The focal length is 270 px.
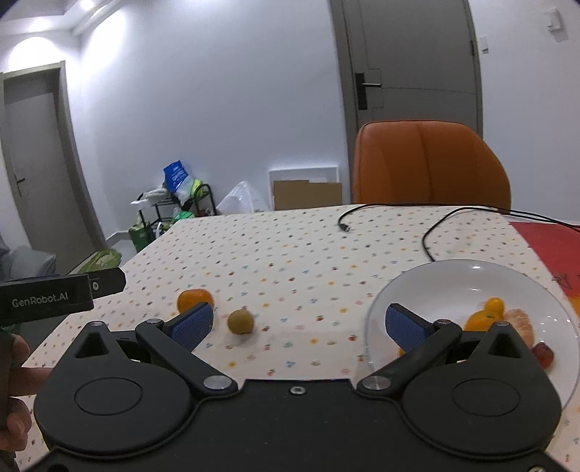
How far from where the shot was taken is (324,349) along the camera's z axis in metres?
0.235

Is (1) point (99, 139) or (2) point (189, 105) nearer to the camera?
(2) point (189, 105)

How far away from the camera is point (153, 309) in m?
0.313

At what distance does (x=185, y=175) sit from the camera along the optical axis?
1849 mm

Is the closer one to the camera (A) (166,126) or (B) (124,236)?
(A) (166,126)

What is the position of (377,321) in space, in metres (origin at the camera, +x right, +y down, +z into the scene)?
(0.067, 0.069, 0.215)

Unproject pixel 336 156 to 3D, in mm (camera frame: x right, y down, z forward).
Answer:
(244, -525, 1644)

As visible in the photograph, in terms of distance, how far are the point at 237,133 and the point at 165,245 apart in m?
1.419

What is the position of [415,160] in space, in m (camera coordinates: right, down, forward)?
(0.292, -0.198, 0.611)

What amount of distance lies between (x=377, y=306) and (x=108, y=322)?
339 millimetres

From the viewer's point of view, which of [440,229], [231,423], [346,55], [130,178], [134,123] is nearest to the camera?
[231,423]

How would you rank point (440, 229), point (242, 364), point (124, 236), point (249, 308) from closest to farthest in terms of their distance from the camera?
point (242, 364)
point (249, 308)
point (440, 229)
point (124, 236)

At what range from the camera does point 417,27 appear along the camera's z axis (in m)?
1.121

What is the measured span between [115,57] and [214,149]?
1.368 metres

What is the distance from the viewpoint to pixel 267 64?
1433mm

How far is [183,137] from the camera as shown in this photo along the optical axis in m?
1.774

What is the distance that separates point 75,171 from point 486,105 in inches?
132.07

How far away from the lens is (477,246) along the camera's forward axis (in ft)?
1.131

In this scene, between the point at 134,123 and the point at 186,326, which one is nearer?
the point at 186,326

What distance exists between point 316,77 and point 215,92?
0.688 metres

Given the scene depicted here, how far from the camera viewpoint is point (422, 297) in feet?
0.806

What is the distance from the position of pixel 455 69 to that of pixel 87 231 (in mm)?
3415

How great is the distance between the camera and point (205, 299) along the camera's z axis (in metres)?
0.280
